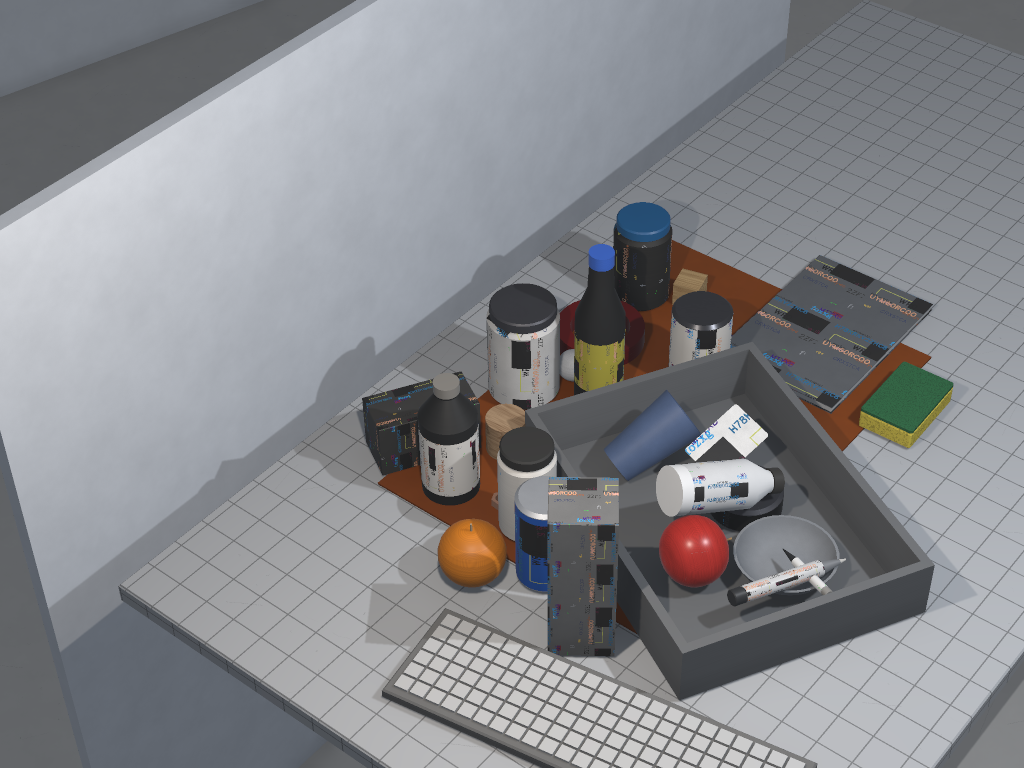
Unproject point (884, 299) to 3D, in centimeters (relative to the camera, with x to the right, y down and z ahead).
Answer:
(48.2, -10.9, 241.4)

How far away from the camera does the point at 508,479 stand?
204.9 centimetres

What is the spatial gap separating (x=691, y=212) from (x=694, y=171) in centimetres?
9.8

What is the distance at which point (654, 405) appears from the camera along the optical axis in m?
2.154

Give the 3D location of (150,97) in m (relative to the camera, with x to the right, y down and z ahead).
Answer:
(-0.830, -0.658, 4.282)

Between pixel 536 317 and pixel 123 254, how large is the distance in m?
0.482

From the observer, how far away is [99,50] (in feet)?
14.395

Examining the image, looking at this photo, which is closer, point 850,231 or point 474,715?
point 474,715

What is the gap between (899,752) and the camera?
1894 millimetres

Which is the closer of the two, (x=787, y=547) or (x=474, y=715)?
(x=474, y=715)

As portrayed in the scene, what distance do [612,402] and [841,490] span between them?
288mm

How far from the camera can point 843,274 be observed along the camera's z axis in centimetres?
245.4

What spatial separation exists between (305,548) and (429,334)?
0.604m

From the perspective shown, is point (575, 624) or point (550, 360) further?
point (550, 360)

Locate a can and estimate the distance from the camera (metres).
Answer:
(699, 326), 2.225 metres

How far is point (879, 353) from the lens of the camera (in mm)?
2335

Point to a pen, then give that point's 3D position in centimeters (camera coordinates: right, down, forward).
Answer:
(813, 579), at (32.5, 21.1, 201.3)

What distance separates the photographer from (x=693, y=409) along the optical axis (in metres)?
2.273

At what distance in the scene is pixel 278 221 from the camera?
7.440 ft
